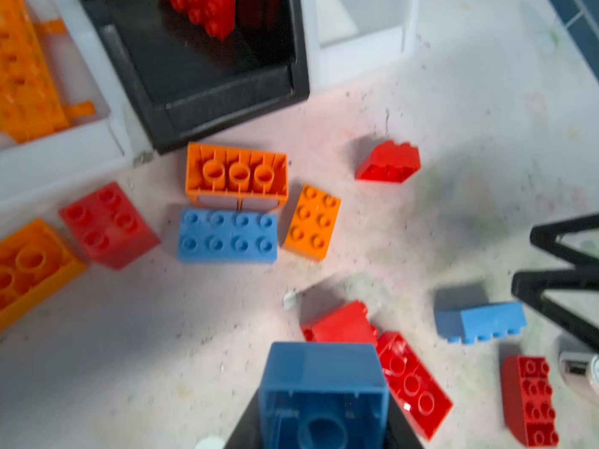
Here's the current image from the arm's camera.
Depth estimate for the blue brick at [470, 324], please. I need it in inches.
8.6 inches
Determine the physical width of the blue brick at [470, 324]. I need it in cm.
2.6 centimeters
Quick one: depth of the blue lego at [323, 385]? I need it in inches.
2.8 inches
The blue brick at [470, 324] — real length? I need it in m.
0.072 meters
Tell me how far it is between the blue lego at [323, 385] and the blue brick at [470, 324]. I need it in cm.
19.0 centimeters
